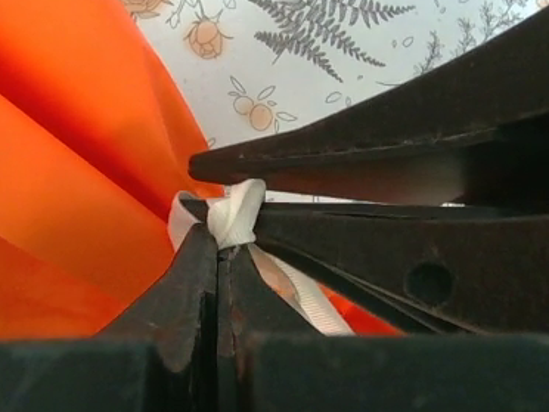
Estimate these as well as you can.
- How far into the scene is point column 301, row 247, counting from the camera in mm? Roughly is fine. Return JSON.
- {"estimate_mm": 128}
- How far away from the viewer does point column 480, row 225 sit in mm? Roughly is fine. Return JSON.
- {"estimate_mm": 99}
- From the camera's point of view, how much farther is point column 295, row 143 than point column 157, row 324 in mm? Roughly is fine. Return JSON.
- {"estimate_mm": 48}
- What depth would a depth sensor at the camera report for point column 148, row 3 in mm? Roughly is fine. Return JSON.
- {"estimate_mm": 255}
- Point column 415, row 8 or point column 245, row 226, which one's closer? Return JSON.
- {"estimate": "point column 245, row 226"}
